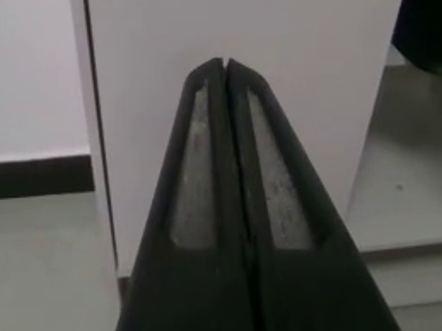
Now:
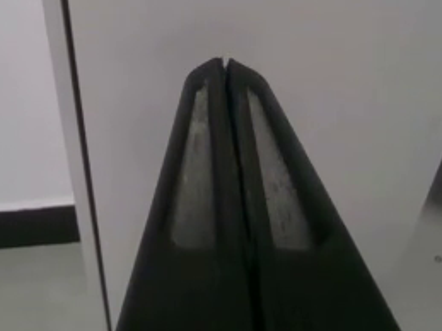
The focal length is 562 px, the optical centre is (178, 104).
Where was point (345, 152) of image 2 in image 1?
[306, 65]
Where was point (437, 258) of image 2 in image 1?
[398, 185]
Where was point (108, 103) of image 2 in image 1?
[118, 17]
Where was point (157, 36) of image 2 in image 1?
out of view
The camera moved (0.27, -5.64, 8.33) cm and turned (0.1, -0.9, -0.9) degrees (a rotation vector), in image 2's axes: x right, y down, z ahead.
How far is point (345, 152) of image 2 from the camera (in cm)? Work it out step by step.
Match in image 1: (306, 65)
Lens distortion: small
With the camera's turn undone = (306, 65) rotated by (-0.1, 0.9, 0.9) degrees = (316, 68)
Shift in y = 68 − 152 = -84 px
Pixels from centre = 68 − 104 = -36 px
Depth = (focal length × move down − pixels from centre × move ahead) ÷ shift = (562 × (-5.64) − (-36) × 8.33) ÷ (-84) = (-3169.68 − (-299.88)) ÷ (-84) = -2869.8 ÷ (-84) = 34.2 cm
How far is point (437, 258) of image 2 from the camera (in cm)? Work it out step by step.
Match in image 1: (398, 185)
Lens distortion: small
With the camera's turn undone = (398, 185) rotated by (-0.1, 0.9, 0.9) degrees = (407, 190)
Shift in y = 190 − 258 = -68 px
Pixels from centre = 190 − 104 = 86 px
Depth = (focal length × move down − pixels from centre × move ahead) ÷ shift = (562 × (-5.64) − 86 × 8.33) ÷ (-68) = (-3169.68 − 716.38) ÷ (-68) = -3886.06 ÷ (-68) = 57.1 cm
